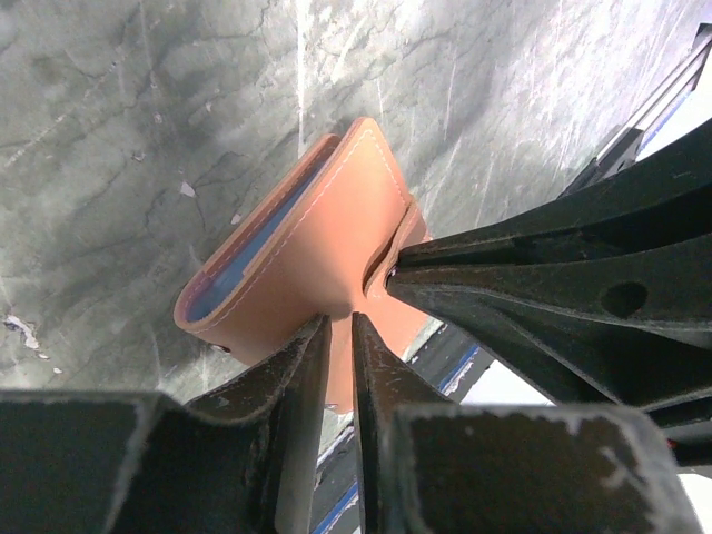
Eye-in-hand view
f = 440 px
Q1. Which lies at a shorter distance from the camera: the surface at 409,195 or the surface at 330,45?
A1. the surface at 330,45

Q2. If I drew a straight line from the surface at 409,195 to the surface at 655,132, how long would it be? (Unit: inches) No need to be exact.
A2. 17 inches

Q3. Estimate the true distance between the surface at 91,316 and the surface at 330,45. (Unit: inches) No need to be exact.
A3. 4 inches

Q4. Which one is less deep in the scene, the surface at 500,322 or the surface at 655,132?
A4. the surface at 500,322

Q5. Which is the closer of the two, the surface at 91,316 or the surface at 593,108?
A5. the surface at 91,316

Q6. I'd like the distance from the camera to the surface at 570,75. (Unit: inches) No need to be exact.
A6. 10 inches

